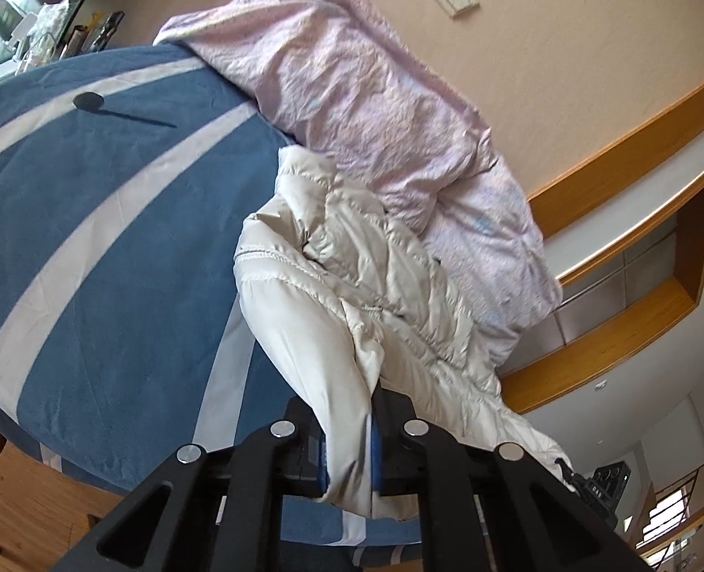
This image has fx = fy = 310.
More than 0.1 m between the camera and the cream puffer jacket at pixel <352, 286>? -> Yep
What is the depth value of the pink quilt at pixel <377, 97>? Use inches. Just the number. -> 19
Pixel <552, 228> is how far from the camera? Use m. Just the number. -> 0.77
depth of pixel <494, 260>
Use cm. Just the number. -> 70
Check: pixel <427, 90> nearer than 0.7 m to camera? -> Yep
